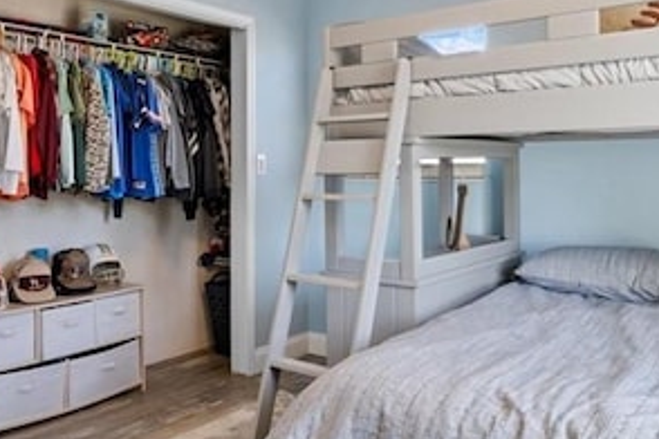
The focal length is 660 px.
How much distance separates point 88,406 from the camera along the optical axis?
3.45 m

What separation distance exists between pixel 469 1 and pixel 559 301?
1804mm

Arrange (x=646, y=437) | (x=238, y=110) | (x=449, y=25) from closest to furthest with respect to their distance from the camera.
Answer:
(x=646, y=437), (x=449, y=25), (x=238, y=110)

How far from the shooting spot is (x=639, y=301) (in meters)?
2.76

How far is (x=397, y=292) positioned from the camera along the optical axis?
258 centimetres

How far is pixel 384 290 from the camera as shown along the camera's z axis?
8.55 feet

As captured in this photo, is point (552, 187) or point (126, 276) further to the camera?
point (126, 276)

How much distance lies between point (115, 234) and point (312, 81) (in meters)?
1.59

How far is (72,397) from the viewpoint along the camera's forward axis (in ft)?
11.0

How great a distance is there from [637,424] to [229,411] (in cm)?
233

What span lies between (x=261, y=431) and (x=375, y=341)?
0.58m

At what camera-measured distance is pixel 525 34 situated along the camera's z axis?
11.4 ft

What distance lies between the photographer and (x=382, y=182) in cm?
231

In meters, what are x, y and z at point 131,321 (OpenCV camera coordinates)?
(-1.10, 0.55, 3.63)

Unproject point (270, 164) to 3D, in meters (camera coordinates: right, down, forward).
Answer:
(-0.38, -0.35, 4.04)

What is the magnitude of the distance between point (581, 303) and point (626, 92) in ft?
3.19

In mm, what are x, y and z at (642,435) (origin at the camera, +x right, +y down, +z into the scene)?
(627, 432, 1411)

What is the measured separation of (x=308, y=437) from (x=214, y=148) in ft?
8.39

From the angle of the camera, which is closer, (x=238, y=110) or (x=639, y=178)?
(x=639, y=178)

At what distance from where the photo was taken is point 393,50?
263 centimetres

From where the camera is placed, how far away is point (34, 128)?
3.15 metres

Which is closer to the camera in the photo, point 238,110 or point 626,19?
point 626,19

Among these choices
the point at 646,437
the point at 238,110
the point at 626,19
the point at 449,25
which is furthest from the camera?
the point at 238,110
